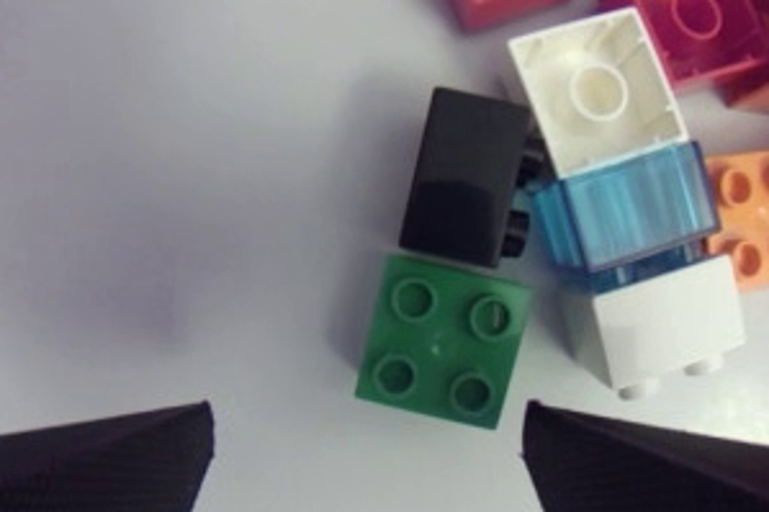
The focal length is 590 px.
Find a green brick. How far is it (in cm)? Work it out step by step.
Pixel: (446, 338)
Edges: (370, 322), (515, 358)
Size in the image = √((515 − 370)² + (358 − 322)²) = 149 px
Physical size ≈ 3.1 cm
Depth = focal length × physical size / size in the image = 590 × 3.1 / 149 = 12.3 cm
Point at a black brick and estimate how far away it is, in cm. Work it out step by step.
Pixel: (471, 178)
Edges: (458, 259), (492, 98)
Size in the image = √((492 − 458)² + (259 − 98)²) = 165 px
Physical size ≈ 3.1 cm
Depth = focal length × physical size / size in the image = 590 × 3.1 / 165 = 11.1 cm
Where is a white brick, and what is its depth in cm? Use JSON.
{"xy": [657, 322], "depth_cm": 10.4}
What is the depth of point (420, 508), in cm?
14.1
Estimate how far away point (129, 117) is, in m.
0.15
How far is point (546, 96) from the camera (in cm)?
11.5
